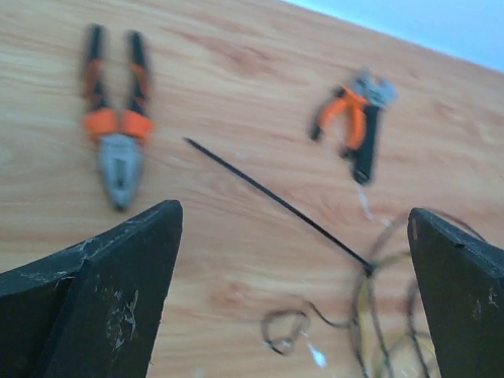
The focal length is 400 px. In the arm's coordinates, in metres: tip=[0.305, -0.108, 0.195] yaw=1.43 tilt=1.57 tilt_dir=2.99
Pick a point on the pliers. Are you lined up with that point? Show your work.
Pliers: pixel (119, 136)
Where the gripper would land if lowered vertically: (200, 340)
Error right in the image ≈ -0.097 m
Error up in the image ≈ 0.142 m
Image right, in the arm's axes = (cos(yaw), sin(yaw)) = (cos(1.43), sin(1.43)) = (0.140, 0.990)
Image up, in the arm's axes = (-sin(yaw), cos(yaw)) = (-0.990, 0.140)
Move = error right * image right + error up * image up = -0.097 * (0.140, 0.990) + 0.142 * (-0.990, 0.140) = (-0.154, -0.076) m
New position = tip + move = (0.305, -0.108) + (-0.154, -0.076) = (0.151, -0.184) m
Length of the move = sqrt((-0.154)^2 + (-0.076)^2) = 0.172 m
Lined up (within 0.02 m)? 0.172 >= 0.02, so no
